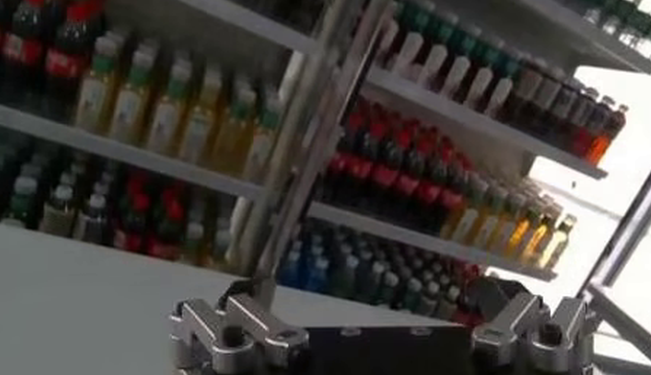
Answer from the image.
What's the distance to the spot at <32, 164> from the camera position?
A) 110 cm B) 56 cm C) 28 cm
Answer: A
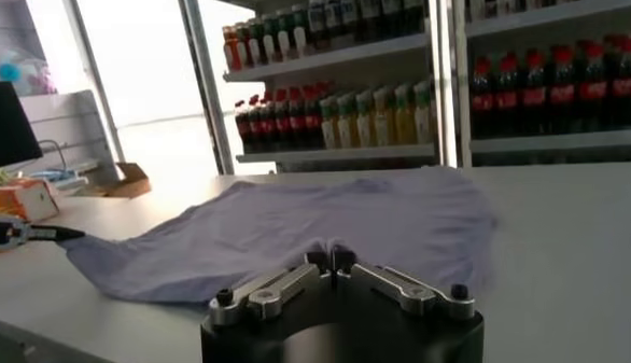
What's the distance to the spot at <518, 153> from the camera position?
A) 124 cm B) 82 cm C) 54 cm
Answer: A
